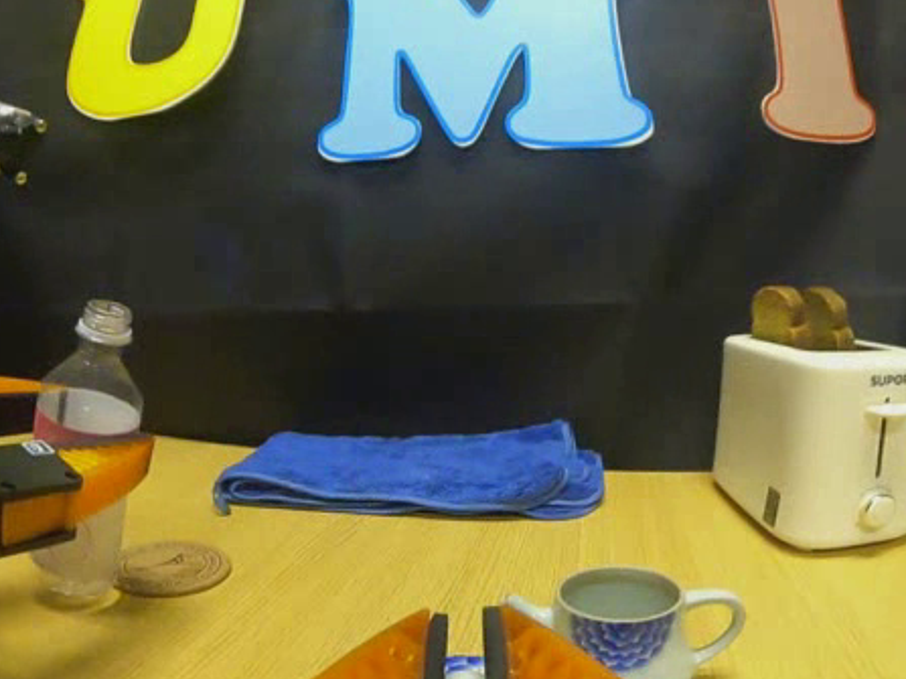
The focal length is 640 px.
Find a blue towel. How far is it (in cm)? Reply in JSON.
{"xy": [521, 469], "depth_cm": 57.0}
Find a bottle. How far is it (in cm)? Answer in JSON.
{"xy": [90, 404], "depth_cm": 29.6}
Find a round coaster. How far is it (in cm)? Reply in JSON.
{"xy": [171, 570], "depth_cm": 38.9}
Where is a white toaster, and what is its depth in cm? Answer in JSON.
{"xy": [819, 408], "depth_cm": 40.0}
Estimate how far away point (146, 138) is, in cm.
69.6
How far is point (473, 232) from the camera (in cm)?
65.5
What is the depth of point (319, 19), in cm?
66.2
